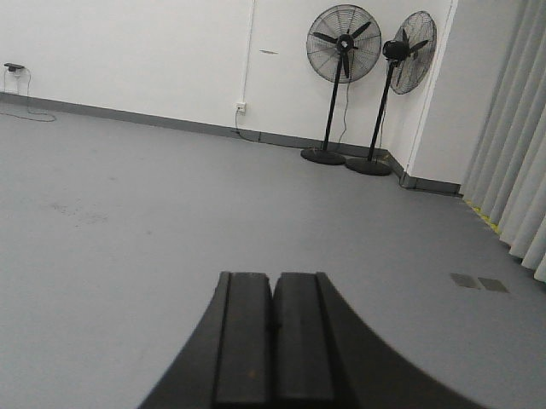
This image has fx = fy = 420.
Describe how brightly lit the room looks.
Bright, fairly even lighting
Distance of point (19, 152) from the lens?
2.78 m.
Please determine how far apart the wall socket located at (241, 107) and point (19, 152) are.
1.76 m.
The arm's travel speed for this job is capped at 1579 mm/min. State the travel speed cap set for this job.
The travel speed is capped at 1579 mm/min.
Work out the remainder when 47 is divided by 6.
5
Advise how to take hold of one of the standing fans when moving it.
By its pole, unplugged first
How far is the wall socket located at (241, 107) from where the picture was taken?
3.76 m.
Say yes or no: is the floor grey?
Yes, it's grey
